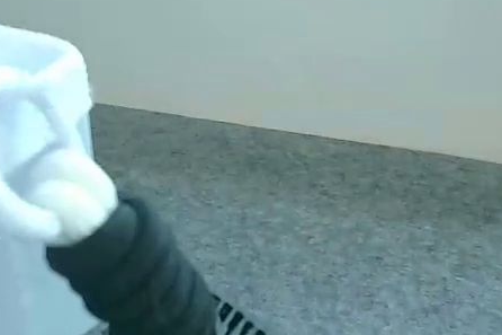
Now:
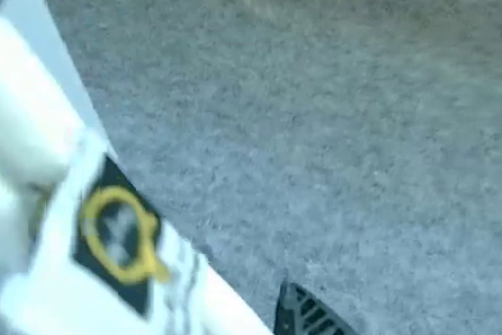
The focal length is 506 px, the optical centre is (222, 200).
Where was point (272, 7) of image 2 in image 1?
[151, 174]
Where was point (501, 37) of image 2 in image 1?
[336, 177]
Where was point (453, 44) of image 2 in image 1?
[299, 188]
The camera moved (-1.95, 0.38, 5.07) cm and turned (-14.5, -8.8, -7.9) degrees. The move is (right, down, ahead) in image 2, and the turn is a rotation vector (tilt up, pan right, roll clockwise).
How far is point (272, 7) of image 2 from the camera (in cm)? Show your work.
In image 1: (151, 174)
Lens distortion: small
Corrected for the turn = (151, 174) rotated by (14.5, 8.8, 7.9) degrees = (241, 37)
Parallax in x = 241 − 272 = -31 px
Pixels from centre = 241 − 222 = 19 px
Depth = (focal length × move right − pixels from centre × move ahead) ÷ parallax = (506 × (-1.95) − 19 × 5.07) ÷ (-31) = (-986.7 − 96.33) ÷ (-31) = -1083.03 ÷ (-31) = 34.9 cm
